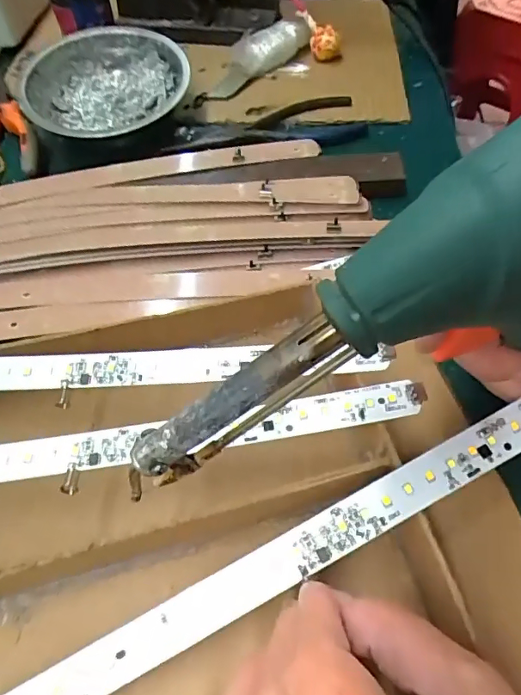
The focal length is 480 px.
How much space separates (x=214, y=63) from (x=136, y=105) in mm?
91

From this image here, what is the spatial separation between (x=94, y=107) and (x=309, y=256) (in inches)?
9.25

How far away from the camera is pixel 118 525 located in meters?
0.213

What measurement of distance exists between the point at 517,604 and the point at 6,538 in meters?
0.226

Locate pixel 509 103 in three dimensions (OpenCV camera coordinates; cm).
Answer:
(75.9, -74.3, 147.2)

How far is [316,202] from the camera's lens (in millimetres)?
310

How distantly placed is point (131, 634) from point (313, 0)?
0.511m

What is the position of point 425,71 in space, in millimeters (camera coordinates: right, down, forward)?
(142, -238, 417)

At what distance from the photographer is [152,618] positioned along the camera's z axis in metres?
0.184

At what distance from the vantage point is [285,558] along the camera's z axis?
0.614 feet

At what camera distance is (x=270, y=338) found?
0.282 m

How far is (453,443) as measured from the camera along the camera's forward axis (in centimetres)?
19.5

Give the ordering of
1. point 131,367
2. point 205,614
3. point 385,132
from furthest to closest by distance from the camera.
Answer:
point 385,132
point 131,367
point 205,614

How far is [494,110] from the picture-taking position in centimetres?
150.4

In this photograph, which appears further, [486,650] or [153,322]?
[153,322]

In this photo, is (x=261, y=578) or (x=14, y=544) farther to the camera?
(x=14, y=544)

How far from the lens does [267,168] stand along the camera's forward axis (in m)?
0.340

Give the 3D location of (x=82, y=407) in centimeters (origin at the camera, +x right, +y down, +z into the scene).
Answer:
(-9.5, 3.2, 25.7)

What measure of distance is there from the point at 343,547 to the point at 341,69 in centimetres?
40.1

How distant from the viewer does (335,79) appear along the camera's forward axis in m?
0.408

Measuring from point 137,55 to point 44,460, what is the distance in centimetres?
33.8

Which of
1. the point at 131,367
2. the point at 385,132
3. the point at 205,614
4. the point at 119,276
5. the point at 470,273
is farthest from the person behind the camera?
the point at 385,132

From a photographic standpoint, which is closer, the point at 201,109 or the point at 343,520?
the point at 343,520
